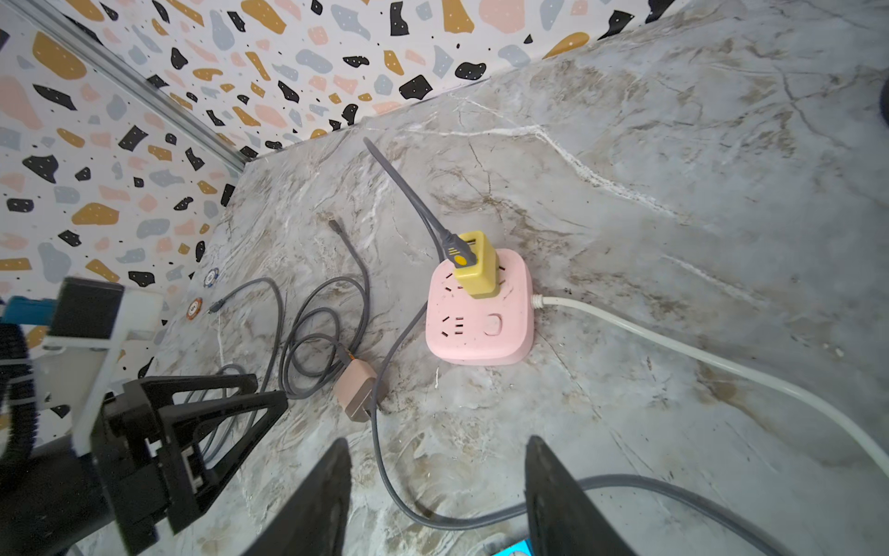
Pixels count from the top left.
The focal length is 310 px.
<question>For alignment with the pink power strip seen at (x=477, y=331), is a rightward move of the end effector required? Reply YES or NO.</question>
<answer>YES</answer>
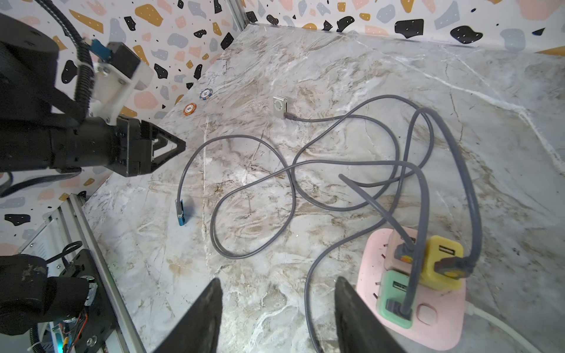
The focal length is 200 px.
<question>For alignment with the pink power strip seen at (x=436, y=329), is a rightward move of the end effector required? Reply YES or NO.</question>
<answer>YES</answer>
